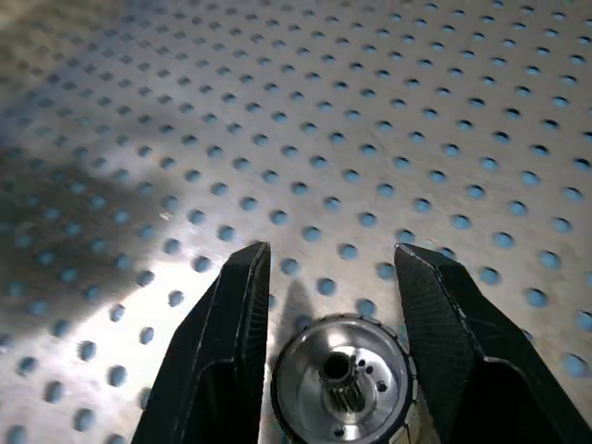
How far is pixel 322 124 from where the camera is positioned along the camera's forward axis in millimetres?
168

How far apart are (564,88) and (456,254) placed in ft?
0.329

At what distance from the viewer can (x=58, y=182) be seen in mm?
170

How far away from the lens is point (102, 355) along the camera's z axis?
0.416ft

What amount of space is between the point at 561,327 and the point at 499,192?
52 mm

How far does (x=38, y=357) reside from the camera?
128 millimetres

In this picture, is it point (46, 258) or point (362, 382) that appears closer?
point (362, 382)

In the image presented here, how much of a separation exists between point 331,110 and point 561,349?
0.417ft

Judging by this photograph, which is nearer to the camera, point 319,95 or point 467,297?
point 467,297

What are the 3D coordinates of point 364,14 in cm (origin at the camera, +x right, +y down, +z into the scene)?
(4.2, -11.9, 20.4)

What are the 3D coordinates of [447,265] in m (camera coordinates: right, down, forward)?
(0.036, 0.009, 0.082)

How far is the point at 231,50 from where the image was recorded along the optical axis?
0.669 ft

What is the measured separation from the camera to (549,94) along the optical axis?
16.0 cm

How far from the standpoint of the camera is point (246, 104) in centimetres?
18.1

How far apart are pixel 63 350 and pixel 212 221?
0.230 feet

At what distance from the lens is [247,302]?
74mm

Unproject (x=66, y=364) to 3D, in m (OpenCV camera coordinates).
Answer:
(-0.078, 0.049, 0.126)

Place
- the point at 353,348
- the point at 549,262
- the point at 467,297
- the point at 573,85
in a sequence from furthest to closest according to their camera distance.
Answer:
the point at 573,85 > the point at 549,262 > the point at 353,348 > the point at 467,297

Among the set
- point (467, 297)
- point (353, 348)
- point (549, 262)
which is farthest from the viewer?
point (549, 262)

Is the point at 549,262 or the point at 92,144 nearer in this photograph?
the point at 549,262

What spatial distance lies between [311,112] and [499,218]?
0.305 ft

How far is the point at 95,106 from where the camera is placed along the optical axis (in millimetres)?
195

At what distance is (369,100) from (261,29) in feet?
0.283
